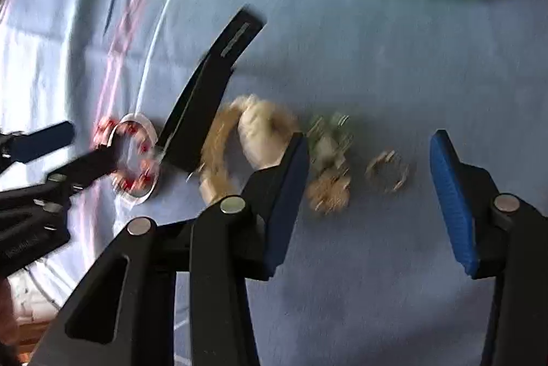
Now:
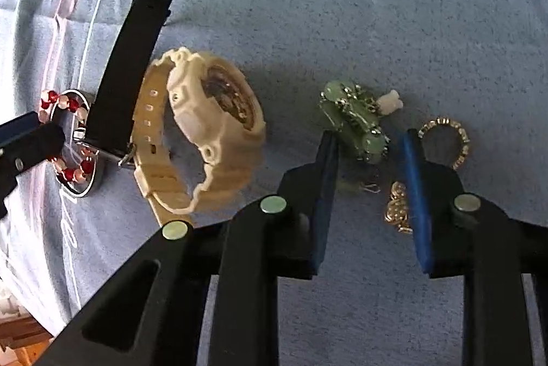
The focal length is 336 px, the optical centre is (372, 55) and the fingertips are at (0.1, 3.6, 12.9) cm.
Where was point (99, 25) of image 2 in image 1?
[154, 64]
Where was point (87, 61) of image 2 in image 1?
[145, 93]
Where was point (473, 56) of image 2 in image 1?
[450, 98]
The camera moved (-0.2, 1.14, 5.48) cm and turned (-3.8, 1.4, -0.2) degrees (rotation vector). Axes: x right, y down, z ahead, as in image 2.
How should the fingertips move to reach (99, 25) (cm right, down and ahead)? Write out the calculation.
Same point in image 1: (154, 64)
Lens distortion: too large to triangulate
Estimated depth ≈ 15.1 cm
Right of the camera ≈ -16.4 cm
Down from the camera ≈ -1.8 cm
From the fingertips = (right, down, depth) − fingertips = (-16.4, -1.8, 15.1) − (0.1, 3.6, 12.9) = (-16.5, -5.4, 2.2) cm
Would closing now pinch that exact spot? no
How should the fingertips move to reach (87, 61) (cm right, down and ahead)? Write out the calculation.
Same point in image 1: (145, 93)
Lens distortion: too large to triangulate
Estimated depth ≈ 14.5 cm
Right of the camera ≈ -16.8 cm
Down from the camera ≈ 0.4 cm
From the fingertips = (right, down, depth) − fingertips = (-16.8, 0.4, 14.5) − (0.1, 3.6, 12.9) = (-16.9, -3.2, 1.6) cm
Would closing now pinch that exact spot? no
